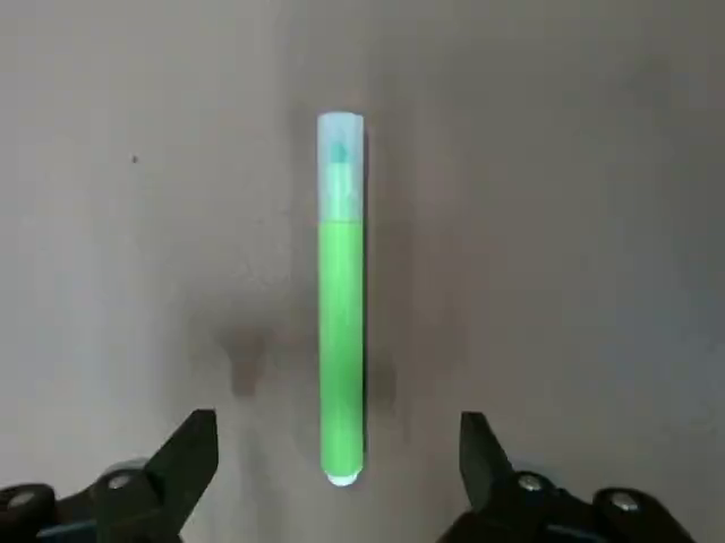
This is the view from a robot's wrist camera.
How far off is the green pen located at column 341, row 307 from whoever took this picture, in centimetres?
around 15.5 centimetres
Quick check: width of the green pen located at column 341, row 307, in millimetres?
around 16 millimetres
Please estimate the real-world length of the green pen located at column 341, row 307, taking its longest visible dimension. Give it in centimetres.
around 13.4 centimetres
